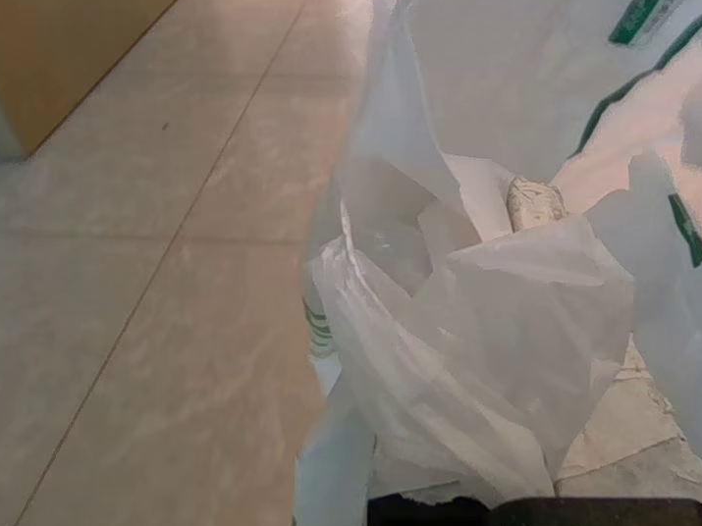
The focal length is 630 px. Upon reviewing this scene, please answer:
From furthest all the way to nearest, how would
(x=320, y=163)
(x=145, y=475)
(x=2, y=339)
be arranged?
1. (x=320, y=163)
2. (x=2, y=339)
3. (x=145, y=475)

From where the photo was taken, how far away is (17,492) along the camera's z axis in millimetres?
885

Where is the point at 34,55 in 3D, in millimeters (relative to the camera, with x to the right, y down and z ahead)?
(-658, -439, 1428)

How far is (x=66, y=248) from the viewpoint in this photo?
122.4 cm

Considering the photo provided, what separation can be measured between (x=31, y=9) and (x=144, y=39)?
0.45 meters

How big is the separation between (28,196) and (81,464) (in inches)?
25.72

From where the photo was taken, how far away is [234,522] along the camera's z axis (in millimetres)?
819

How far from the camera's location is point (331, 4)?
1.95 m

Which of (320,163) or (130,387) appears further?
(320,163)

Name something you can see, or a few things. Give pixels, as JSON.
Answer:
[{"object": "trash bag", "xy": [524, 76]}]

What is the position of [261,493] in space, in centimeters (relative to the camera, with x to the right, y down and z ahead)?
(-11.0, 29.1, 84.3)

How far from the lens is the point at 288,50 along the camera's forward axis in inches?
68.67

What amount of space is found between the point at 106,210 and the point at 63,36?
494 millimetres

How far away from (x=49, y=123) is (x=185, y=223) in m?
0.48

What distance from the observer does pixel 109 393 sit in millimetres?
983

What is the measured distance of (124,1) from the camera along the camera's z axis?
1740mm

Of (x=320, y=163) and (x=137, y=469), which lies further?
(x=320, y=163)

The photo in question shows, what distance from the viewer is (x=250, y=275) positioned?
113.0 cm
